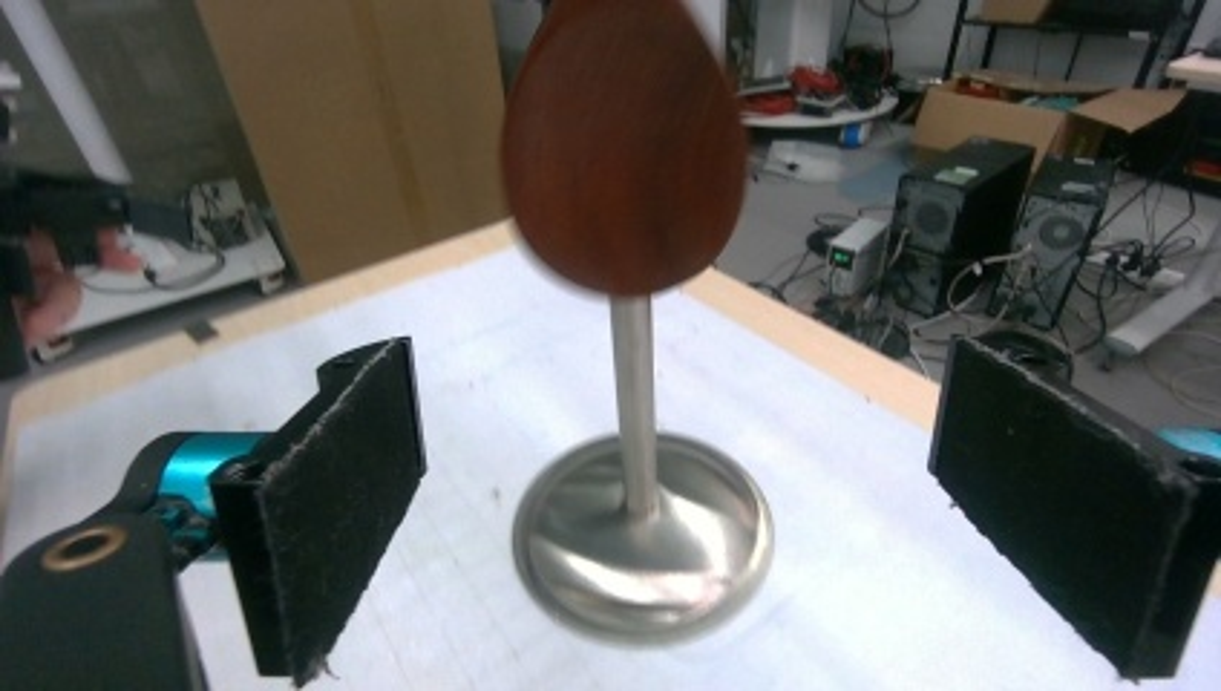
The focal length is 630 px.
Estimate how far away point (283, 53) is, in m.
1.675
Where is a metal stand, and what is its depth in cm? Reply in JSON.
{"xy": [643, 531], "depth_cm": 35.2}
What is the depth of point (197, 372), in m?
0.526
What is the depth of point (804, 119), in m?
2.848
